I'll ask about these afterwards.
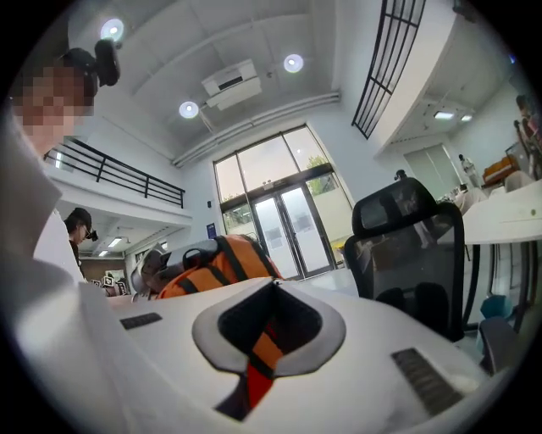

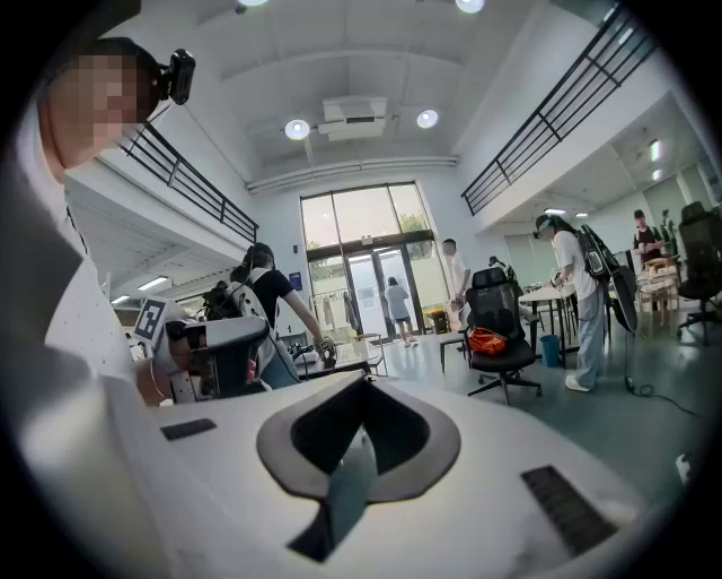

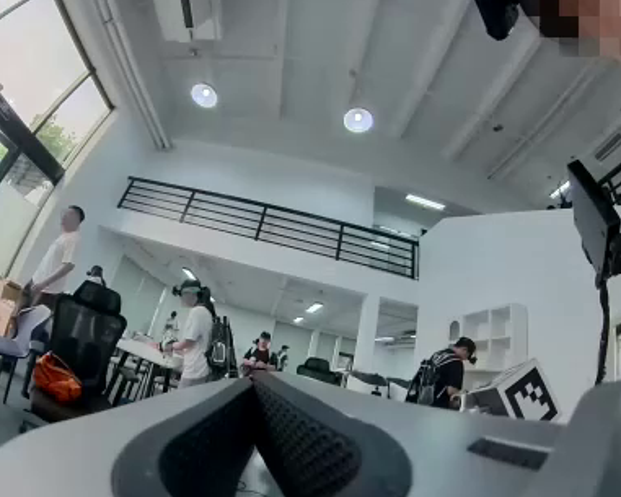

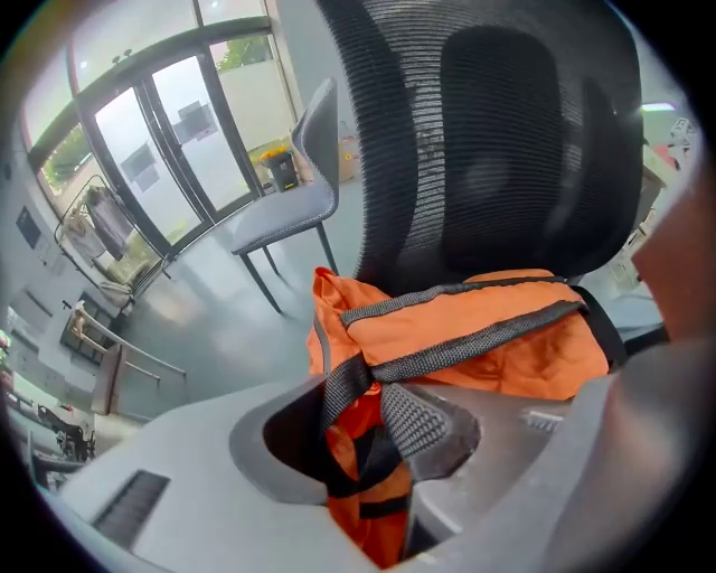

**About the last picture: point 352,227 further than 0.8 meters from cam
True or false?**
True.

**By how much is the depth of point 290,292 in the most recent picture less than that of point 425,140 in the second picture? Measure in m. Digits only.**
3.61

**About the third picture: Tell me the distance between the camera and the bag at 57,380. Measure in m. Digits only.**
0.80

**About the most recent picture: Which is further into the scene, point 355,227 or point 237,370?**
point 355,227

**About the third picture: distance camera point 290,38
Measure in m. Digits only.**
3.90

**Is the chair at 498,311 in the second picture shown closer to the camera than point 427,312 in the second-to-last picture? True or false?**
True.

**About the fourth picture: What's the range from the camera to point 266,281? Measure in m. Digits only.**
1.01

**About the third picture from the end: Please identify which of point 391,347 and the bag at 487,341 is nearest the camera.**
bag at 487,341

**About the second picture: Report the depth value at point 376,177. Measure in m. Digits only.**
4.43

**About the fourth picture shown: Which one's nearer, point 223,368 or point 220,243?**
point 223,368

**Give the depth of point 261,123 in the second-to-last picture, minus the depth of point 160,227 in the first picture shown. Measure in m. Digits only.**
1.94

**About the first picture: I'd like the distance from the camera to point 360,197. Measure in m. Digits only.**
2.77

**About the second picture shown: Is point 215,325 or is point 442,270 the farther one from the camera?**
point 442,270

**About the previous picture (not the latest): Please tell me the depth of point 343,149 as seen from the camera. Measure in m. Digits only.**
5.66

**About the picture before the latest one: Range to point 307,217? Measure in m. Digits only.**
4.76

